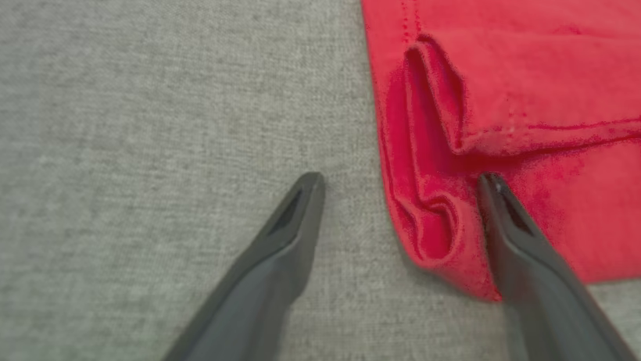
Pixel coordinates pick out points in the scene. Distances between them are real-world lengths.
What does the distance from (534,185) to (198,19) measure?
10.6 cm

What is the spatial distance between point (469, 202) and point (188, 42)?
8.9cm

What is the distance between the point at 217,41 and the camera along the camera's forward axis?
0.113m

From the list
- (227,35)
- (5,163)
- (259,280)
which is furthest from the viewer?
(227,35)

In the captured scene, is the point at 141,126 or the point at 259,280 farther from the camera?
the point at 141,126

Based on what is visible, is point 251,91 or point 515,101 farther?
point 251,91

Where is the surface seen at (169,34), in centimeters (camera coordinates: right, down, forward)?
(-4.2, -4.1, 11.4)

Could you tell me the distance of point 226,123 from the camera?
10.1 cm

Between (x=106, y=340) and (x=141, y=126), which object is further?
(x=141, y=126)

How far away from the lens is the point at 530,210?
0.090 meters

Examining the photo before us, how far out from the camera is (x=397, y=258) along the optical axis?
87 millimetres

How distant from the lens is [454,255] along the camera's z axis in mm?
79

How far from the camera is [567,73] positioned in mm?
91

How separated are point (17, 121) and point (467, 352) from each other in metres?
0.115

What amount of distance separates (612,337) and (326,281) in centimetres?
5.4

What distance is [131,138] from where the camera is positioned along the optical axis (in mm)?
98

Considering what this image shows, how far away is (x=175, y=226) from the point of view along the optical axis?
89 millimetres

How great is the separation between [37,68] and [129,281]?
63 millimetres

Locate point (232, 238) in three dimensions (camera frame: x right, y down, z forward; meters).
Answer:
(-0.018, 0.012, 0.088)

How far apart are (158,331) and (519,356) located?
0.243ft

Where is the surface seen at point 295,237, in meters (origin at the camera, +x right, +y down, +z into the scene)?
(-0.005, 0.012, 0.080)

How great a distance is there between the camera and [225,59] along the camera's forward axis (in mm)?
110

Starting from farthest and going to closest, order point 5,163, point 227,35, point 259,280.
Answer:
1. point 227,35
2. point 5,163
3. point 259,280
